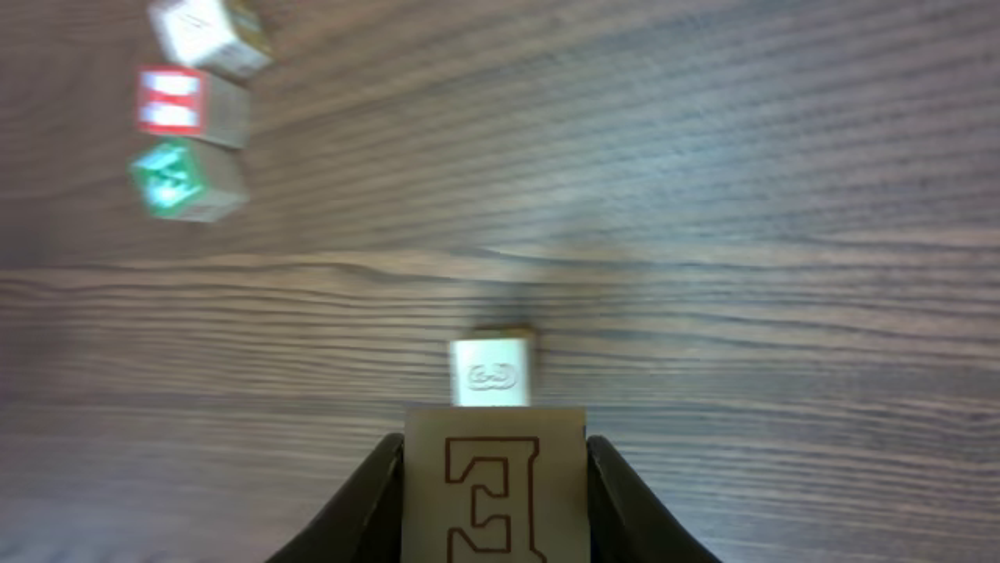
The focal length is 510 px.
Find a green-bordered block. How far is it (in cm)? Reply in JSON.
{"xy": [189, 179], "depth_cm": 23.1}
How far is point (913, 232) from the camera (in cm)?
20.1
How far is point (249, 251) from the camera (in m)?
0.262
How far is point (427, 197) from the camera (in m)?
0.241
